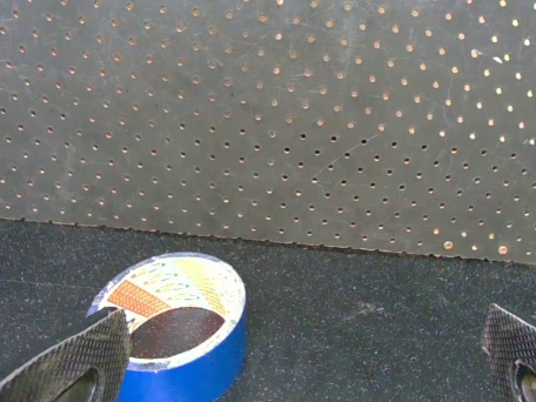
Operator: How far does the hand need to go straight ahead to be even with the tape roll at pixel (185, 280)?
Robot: 0.136 m.
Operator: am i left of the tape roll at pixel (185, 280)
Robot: No.
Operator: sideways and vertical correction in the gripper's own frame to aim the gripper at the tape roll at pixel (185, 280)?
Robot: Left: 0.089 m / down: 0.109 m.
